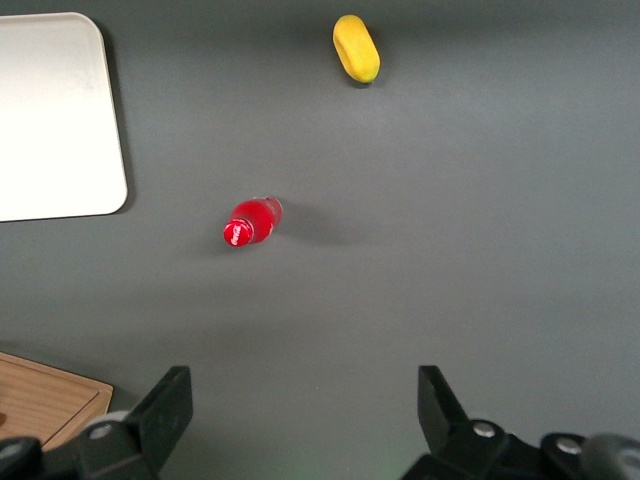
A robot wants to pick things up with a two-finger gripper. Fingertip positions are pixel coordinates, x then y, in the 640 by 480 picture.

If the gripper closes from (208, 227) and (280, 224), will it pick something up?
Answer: Yes

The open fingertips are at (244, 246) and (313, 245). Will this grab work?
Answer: No

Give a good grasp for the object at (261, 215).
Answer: [[236, 200], [262, 253]]

